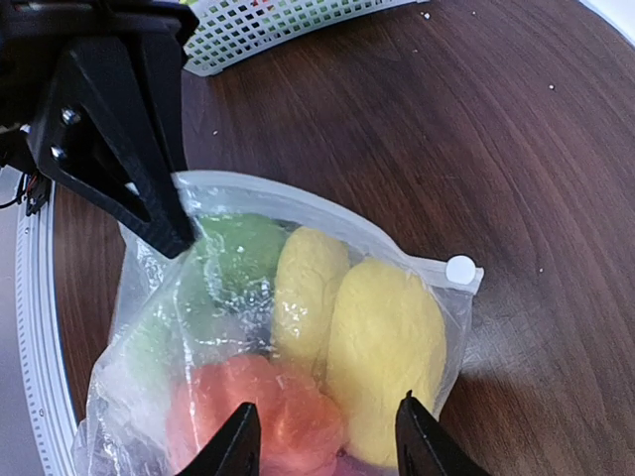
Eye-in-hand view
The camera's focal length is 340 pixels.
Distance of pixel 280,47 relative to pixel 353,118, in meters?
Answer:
Looks like 0.136 meters.
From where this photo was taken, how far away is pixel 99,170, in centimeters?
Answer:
I'd estimate 10.6 centimeters.
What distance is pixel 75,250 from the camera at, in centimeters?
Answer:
I'd estimate 33.0 centimeters.
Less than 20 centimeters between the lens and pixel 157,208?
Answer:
yep
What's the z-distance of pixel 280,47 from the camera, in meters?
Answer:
Somewhere near 0.314 meters.
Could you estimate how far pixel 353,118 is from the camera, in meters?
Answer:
About 0.260 meters from the camera.
